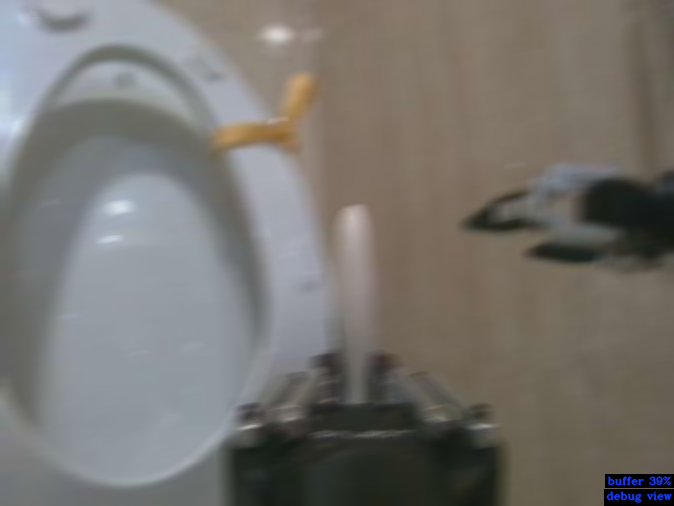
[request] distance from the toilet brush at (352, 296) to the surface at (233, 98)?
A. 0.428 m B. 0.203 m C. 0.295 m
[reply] C.
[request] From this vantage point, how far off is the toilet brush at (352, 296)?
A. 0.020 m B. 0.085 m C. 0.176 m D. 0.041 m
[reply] C.
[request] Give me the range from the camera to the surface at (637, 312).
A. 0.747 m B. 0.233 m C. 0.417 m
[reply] C.
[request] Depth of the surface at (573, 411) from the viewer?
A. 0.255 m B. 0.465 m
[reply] B.
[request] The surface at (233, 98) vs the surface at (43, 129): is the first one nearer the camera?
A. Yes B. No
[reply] B.
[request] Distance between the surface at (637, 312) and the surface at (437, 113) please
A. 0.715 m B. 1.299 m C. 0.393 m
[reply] C.
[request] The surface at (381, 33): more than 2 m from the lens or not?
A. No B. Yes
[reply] A.
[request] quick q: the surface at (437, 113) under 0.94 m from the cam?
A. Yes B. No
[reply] A.
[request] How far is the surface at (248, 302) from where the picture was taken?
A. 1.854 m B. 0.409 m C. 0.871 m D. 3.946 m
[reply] B.
